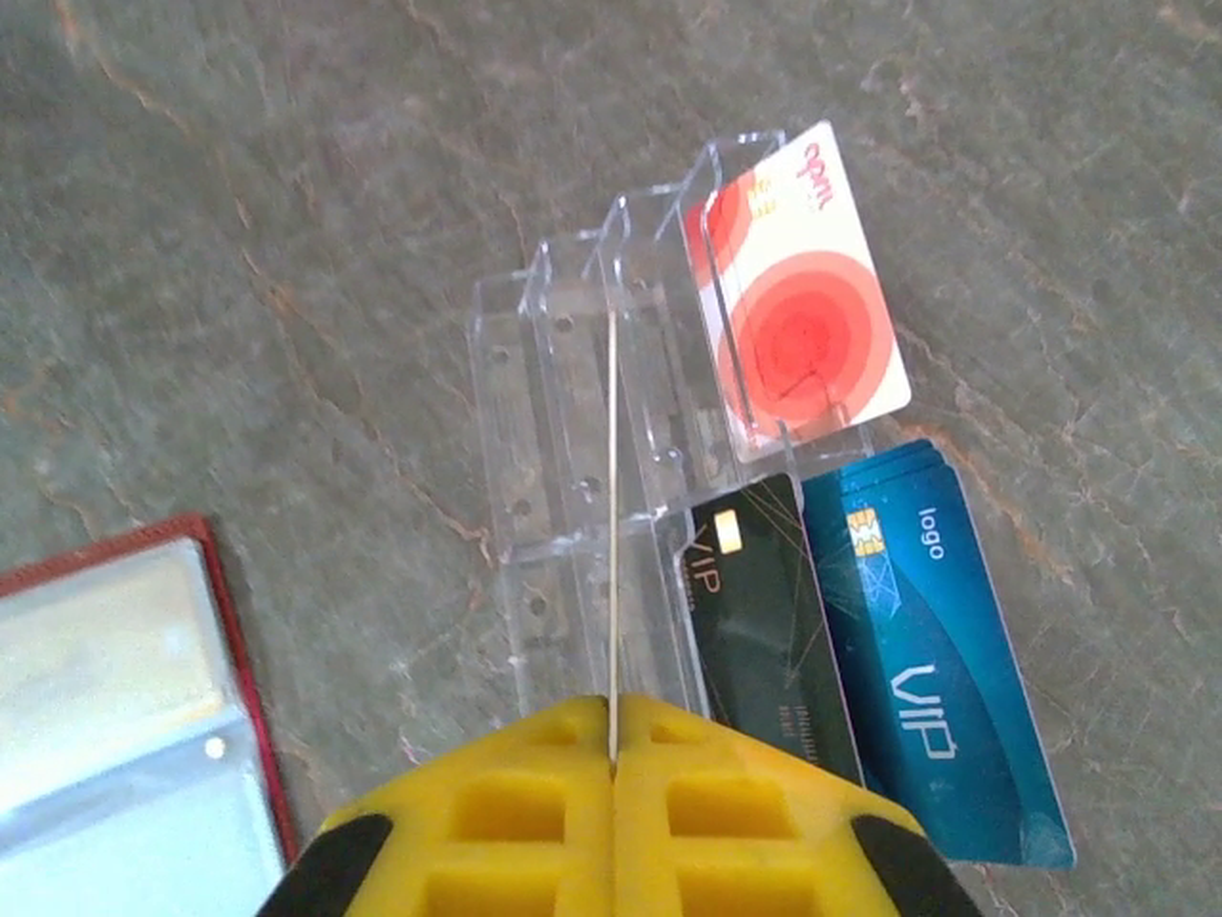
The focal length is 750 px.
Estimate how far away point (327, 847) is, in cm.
6.0
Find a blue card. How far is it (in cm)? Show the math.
Location: (940, 711)
Endpoints: (868, 485), (985, 861)
Span in pixels = sqrt((985 - 868)^2 + (861 - 485)^2) = 394 px
True span ≈ 8.6 cm
Distance from the camera = focal length * true span / span in pixels = 750 * 8.6 / 394 = 16.4 cm
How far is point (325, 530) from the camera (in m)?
0.271
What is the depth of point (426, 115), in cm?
32.3
